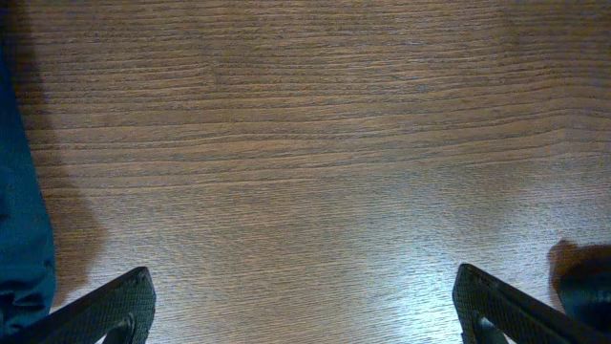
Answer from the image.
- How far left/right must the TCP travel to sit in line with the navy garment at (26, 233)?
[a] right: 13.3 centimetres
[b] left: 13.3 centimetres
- b
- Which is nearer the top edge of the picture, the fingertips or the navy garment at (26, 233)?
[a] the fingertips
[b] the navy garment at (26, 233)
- b
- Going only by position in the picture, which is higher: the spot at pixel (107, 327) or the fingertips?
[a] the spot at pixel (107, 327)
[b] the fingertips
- b
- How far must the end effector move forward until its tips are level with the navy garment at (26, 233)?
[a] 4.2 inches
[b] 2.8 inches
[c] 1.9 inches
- c
